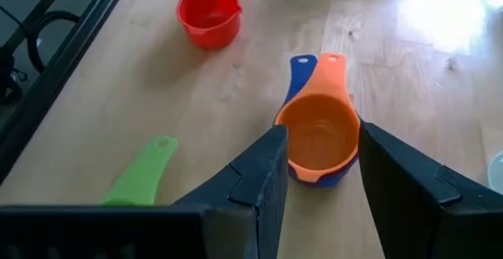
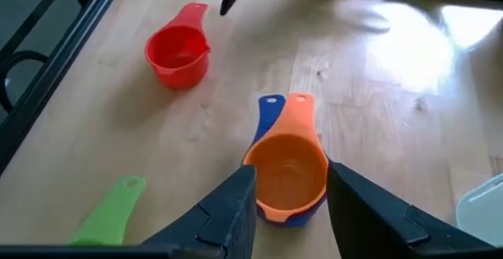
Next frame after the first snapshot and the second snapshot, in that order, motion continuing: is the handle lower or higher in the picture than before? Lower
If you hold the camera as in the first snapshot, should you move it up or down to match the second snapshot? Up
